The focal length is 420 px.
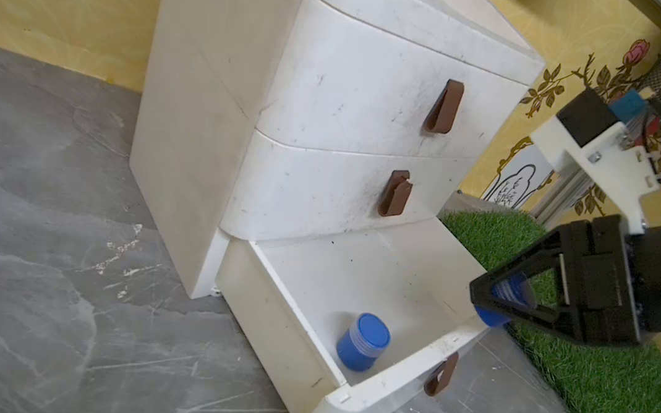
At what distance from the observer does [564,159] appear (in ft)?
0.931

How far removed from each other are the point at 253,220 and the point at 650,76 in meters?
0.789

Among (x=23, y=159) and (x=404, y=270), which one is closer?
(x=23, y=159)

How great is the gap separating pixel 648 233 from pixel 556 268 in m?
0.057

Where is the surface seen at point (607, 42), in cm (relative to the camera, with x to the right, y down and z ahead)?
(46.5, -25.4, 69.3)

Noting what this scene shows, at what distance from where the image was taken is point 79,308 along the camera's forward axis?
0.287 metres

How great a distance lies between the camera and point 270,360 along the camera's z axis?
0.298 metres

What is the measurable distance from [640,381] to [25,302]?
683mm

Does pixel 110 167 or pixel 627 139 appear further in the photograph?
pixel 110 167

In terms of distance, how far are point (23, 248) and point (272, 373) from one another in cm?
19.6

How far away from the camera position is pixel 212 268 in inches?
12.68

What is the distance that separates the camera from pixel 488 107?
0.351 m

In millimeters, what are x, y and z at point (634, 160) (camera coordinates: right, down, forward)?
(196, -27, 261)

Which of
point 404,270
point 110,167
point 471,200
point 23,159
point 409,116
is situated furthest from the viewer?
point 471,200

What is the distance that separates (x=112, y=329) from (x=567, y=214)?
2.882ft

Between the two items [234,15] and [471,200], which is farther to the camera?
[471,200]

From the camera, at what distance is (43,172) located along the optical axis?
0.360 m

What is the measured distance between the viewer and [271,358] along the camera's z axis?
0.296 metres

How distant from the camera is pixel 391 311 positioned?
41.9cm

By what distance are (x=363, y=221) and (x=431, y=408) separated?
16.8 centimetres

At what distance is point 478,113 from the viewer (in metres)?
0.348

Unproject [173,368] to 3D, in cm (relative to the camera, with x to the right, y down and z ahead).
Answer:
(-10.7, 10.5, 28.3)

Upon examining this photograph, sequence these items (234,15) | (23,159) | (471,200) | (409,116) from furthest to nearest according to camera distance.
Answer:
(471,200), (23,159), (409,116), (234,15)
